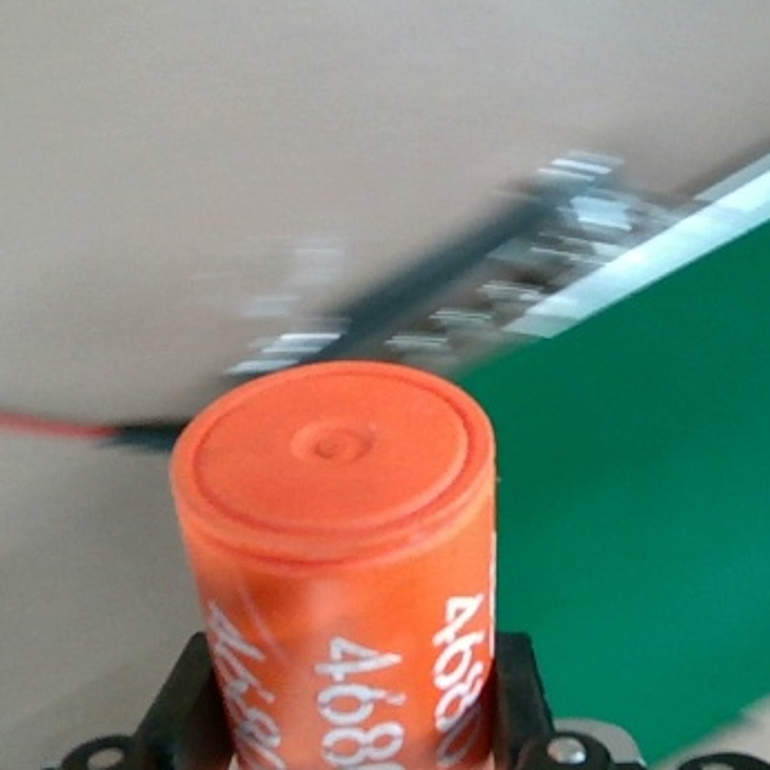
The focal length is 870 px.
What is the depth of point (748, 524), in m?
0.256
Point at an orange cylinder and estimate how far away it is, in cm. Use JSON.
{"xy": [332, 486], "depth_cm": 11.9}
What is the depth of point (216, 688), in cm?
14.8
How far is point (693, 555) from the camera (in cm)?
25.7
